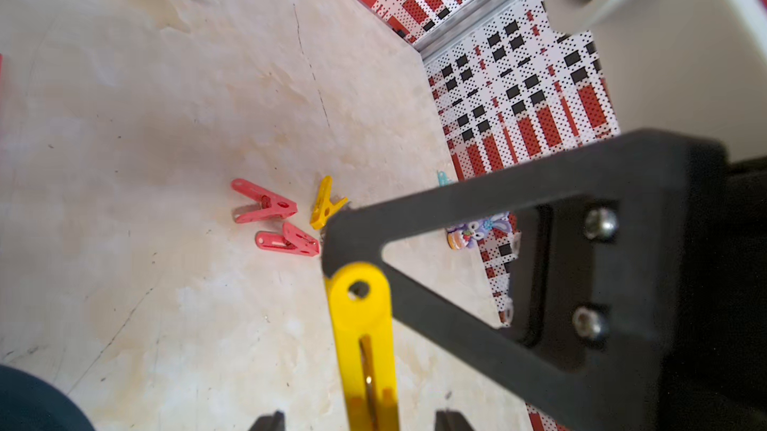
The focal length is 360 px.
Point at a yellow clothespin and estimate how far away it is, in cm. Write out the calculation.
Pixel: (358, 287)
Edges: (339, 372), (394, 363)
Apparent size = sqrt((394 - 339)^2 + (372 - 363)^2) = 56 px
Real size ≈ 1.2 cm
Distance = focal length * real size / apparent size = 360 * 1.2 / 56 = 7.7 cm
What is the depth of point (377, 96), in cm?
50.0
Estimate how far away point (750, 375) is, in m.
0.06
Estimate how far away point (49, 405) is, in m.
0.11
